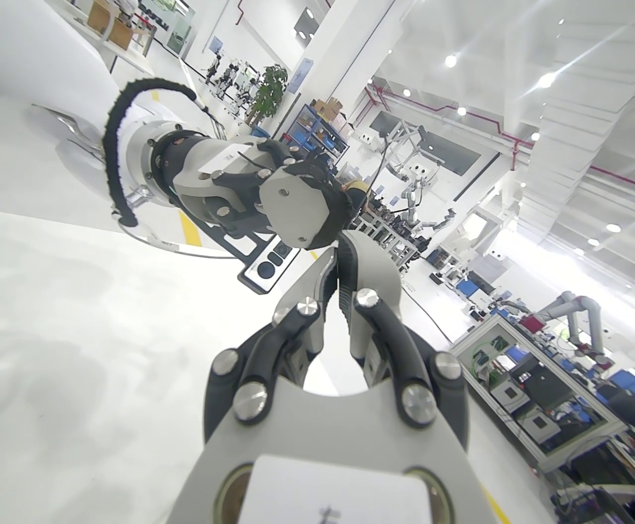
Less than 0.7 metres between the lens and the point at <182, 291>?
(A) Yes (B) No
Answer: (A) Yes
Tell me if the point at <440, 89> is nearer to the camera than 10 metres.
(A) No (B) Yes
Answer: (B) Yes
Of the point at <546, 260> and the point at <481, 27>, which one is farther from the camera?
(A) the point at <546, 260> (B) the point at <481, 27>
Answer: (A) the point at <546, 260>
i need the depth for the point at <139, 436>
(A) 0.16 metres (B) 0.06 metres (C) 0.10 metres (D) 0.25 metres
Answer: (D) 0.25 metres
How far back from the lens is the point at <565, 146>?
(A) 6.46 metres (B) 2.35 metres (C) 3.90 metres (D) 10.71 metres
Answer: (C) 3.90 metres
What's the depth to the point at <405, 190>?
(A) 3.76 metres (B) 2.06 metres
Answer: (A) 3.76 metres
